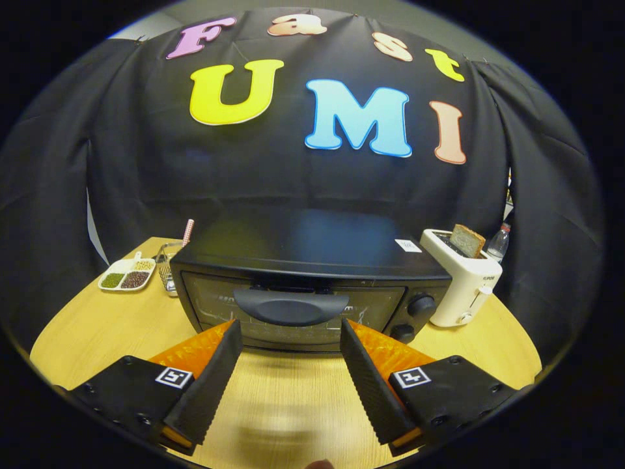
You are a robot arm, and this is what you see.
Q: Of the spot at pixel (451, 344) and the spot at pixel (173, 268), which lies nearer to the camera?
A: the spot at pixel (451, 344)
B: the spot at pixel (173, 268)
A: B: the spot at pixel (173, 268)
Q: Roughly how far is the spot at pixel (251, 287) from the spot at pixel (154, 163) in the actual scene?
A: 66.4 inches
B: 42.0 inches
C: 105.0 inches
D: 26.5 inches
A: D: 26.5 inches
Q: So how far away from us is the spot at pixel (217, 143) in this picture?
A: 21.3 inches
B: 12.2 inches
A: A: 21.3 inches
